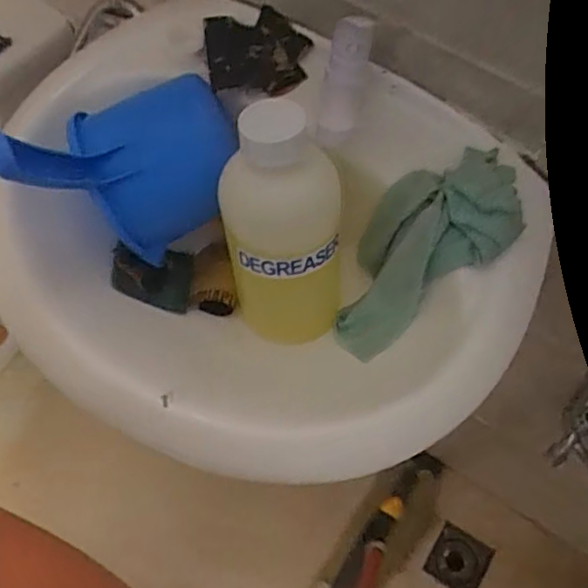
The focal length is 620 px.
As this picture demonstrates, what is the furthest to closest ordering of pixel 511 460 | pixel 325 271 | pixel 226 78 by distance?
pixel 511 460, pixel 325 271, pixel 226 78

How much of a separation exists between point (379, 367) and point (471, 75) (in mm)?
261

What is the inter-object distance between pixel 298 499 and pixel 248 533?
0.375ft

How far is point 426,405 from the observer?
1.540 feet

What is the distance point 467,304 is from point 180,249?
284mm

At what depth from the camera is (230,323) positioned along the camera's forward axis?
591 millimetres

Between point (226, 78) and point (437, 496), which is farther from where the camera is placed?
point (437, 496)

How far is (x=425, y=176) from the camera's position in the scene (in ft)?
1.743

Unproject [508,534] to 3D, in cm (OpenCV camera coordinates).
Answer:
(39.9, 44.7, 115.9)

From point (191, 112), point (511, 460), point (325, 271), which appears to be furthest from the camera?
point (511, 460)

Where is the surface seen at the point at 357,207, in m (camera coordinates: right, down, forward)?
(0.057, -0.079, 0.565)

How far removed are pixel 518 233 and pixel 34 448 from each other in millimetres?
1026

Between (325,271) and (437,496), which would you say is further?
(437,496)

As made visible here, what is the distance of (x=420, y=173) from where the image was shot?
534 millimetres

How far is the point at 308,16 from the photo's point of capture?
57.2 centimetres

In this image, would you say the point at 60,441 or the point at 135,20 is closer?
the point at 135,20

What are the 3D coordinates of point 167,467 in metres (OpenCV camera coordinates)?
(-0.247, 0.336, 1.211)

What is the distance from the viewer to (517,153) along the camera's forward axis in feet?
1.839

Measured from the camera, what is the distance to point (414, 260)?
20.95 inches

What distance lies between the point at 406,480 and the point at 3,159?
101.0 cm

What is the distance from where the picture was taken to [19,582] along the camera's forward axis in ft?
1.097

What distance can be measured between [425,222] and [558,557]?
887 millimetres

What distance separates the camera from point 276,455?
46.0cm
